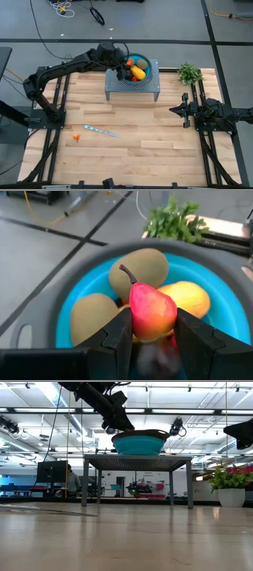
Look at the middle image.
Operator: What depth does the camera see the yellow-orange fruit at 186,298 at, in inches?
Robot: 7.1 inches
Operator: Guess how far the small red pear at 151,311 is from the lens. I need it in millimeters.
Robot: 91 millimeters
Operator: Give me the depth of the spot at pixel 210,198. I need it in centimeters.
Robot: 243.1 centimeters
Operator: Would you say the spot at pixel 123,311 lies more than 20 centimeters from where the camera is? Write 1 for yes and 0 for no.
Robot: 0
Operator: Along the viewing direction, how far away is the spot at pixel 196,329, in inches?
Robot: 2.8 inches
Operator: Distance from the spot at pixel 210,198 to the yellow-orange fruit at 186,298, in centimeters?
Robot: 285.0 centimeters
